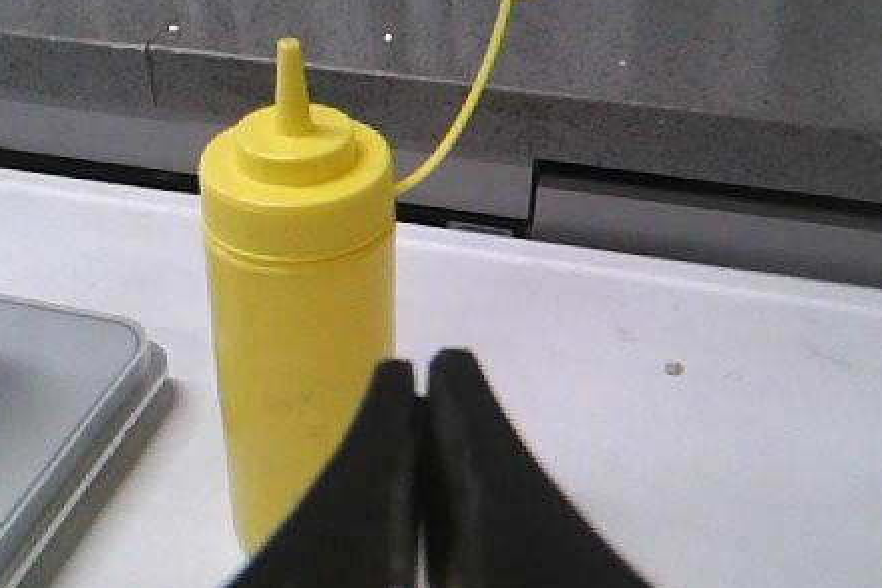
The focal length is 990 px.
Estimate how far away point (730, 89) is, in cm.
52.8
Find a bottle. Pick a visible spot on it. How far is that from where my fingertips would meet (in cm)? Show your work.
Where the fingertips would meet: pixel (449, 430), depth ≈ 11.7 cm
Bottle: pixel (298, 183), depth ≈ 29.8 cm
Ahead = object depth − fingertip depth = 29.8 − 11.7 = 18.1 cm
Right of the fingertips ≈ -4.1 cm
Down from the fingertips ≈ -2.5 cm
Total distance = √(ahead² + right² + down²) = √(18.1² + (-4.1)² + (-2.5)²) = 18.7 cm
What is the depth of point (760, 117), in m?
0.501
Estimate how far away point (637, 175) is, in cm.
56.1
